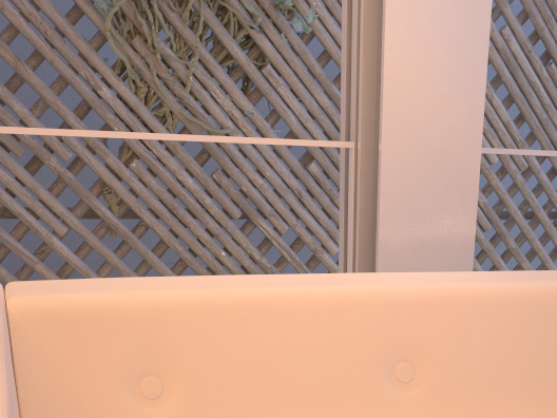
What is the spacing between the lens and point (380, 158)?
1.25m

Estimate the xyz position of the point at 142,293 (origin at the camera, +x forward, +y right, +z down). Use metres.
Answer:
(0.80, -0.12, 0.07)

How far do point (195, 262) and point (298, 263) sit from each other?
1.10ft

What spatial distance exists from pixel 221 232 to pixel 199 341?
202 centimetres

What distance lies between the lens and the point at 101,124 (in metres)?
4.11

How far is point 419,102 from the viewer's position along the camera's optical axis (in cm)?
125

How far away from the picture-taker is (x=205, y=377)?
31.0 inches

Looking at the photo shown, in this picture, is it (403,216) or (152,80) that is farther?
(152,80)

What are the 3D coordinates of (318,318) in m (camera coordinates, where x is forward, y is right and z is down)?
(0.83, 0.03, 0.10)

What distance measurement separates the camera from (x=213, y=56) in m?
2.85

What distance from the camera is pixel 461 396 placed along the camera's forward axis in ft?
2.78

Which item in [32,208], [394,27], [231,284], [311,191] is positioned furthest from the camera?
[311,191]

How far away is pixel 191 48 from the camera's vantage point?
9.12ft

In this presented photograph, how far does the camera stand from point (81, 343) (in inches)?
30.3

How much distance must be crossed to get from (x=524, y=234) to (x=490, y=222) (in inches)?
6.3

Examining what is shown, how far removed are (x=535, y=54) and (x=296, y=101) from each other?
2.90 feet

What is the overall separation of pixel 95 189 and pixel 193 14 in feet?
1.80

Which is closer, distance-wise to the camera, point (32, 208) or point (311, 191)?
point (32, 208)

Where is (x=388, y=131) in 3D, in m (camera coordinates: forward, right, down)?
(1.24, 0.15, -0.10)

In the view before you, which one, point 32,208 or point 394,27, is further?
point 32,208

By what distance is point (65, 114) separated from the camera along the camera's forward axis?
2.64 metres

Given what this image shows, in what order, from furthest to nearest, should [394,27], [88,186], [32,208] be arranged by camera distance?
[88,186]
[32,208]
[394,27]

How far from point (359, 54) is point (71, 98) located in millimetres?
2904
